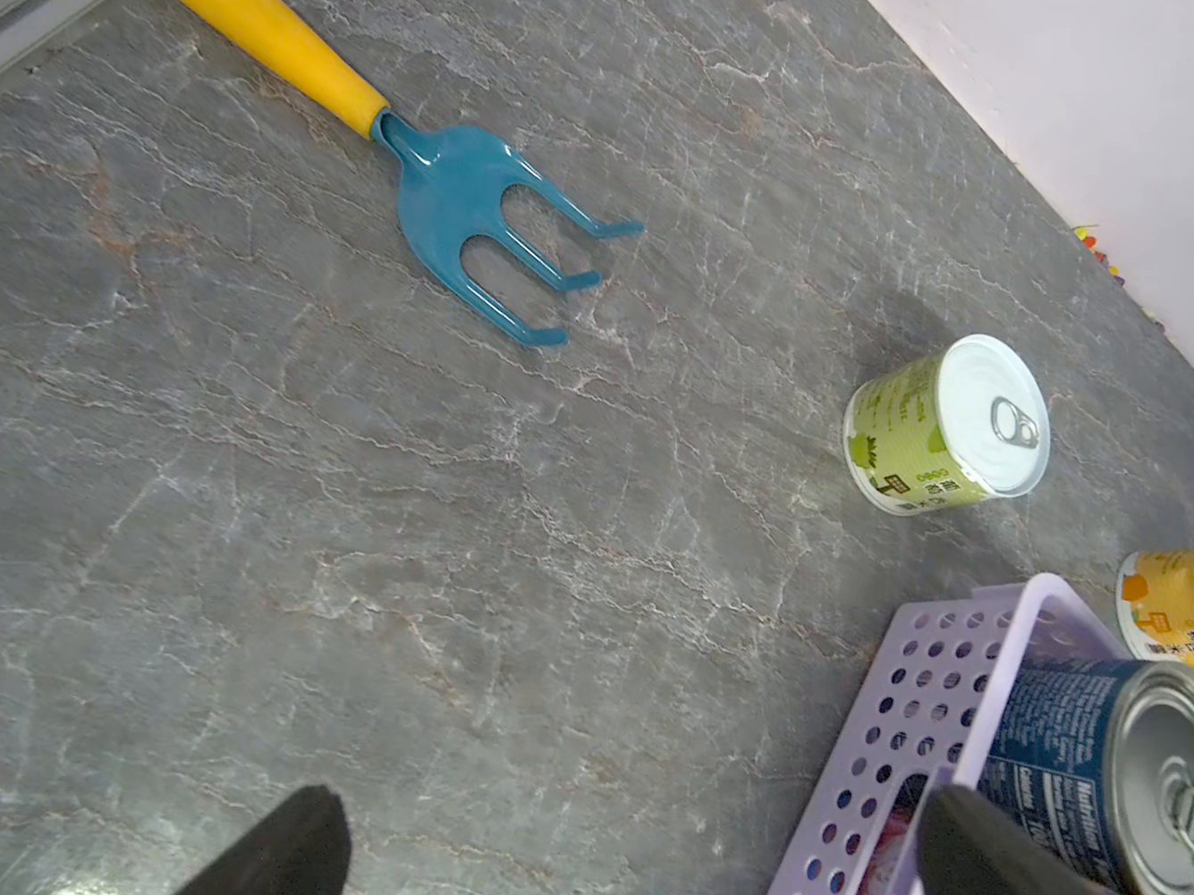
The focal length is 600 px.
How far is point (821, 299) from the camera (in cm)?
34.3
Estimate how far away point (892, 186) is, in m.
0.384
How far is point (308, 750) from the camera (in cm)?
21.1
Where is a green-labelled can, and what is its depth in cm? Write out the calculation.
Location: (945, 429)
Edge pixels: (932, 357), (959, 505)
Size in pixels = √((959 − 932)² + (505 − 357)²) = 150 px
Physical size ≈ 6.8 cm
Distance from the camera = focal length × physical size ÷ size in pixels = 600 × 6.8 ÷ 150 = 27.2 cm
